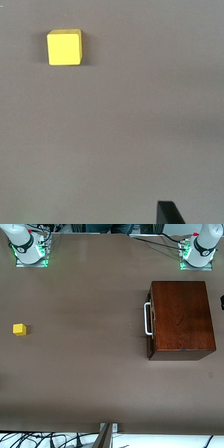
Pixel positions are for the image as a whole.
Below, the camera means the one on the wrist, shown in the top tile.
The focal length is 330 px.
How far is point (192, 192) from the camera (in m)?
0.64
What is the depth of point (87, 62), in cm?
57.0
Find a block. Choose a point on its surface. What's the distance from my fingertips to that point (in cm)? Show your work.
Where the fingertips would meet: at (63, 209), depth ≈ 16.4 cm
Block: at (64, 47), depth ≈ 51.6 cm
Forward = object depth - fingertip depth = 51.6 - 16.4 = 35.2 cm
Right of the fingertips ≈ -2.2 cm
Down from the fingertips ≈ -12.6 cm
Total distance = √(forward² + right² + down²) = √(35.2² + (-2.2)² + (-12.6)²) = 37.5 cm
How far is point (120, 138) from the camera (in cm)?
61.3
